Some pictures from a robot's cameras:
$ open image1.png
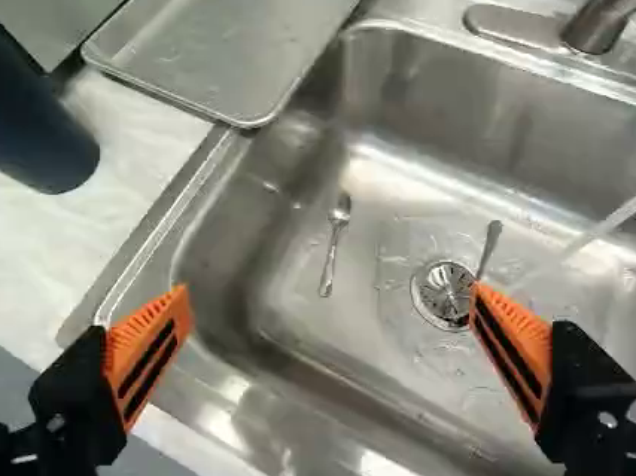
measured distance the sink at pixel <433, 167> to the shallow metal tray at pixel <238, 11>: 35.0 centimetres.
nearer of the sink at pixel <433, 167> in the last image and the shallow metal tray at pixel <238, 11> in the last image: The shallow metal tray.
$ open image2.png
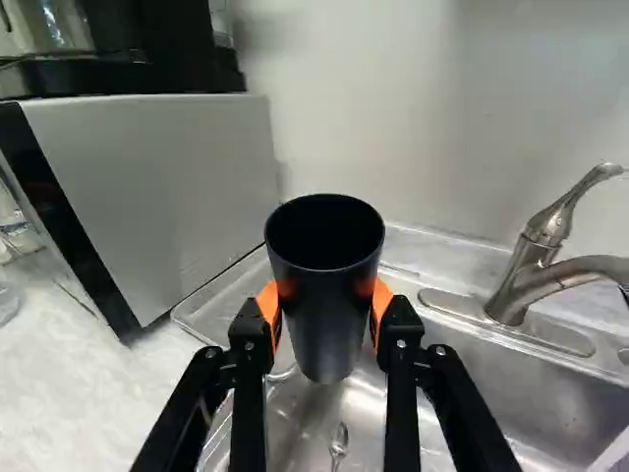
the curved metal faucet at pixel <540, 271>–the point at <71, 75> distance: 58.9 centimetres.
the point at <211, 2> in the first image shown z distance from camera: 42.5 centimetres.
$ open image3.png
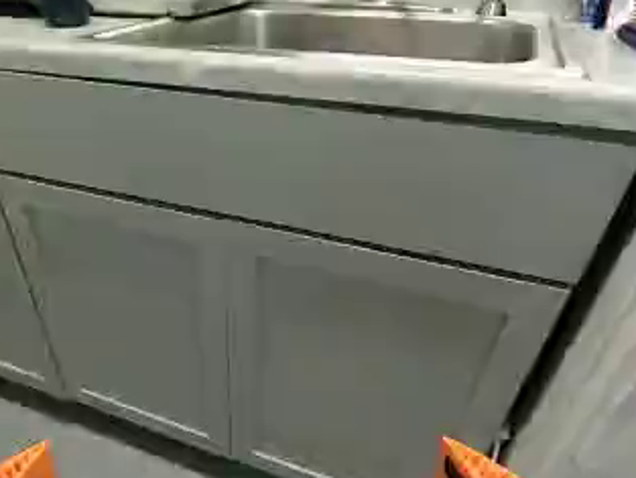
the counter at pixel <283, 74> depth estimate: 61.8 centimetres.
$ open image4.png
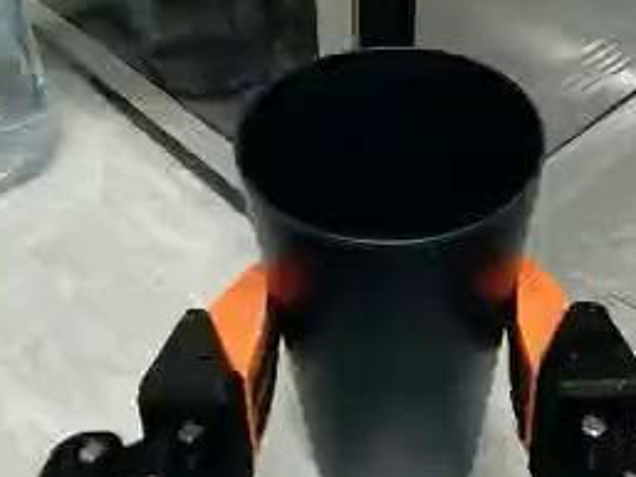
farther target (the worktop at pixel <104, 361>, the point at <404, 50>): The worktop at pixel <104, 361>.
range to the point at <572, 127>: 37.1 centimetres.
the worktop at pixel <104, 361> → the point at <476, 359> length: 22.1 centimetres.
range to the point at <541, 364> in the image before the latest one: 70.5 centimetres.
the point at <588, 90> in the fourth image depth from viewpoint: 35.8 centimetres.
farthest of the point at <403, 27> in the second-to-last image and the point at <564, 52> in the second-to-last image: The point at <403, 27> in the second-to-last image.
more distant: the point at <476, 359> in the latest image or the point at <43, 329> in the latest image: The point at <43, 329> in the latest image.
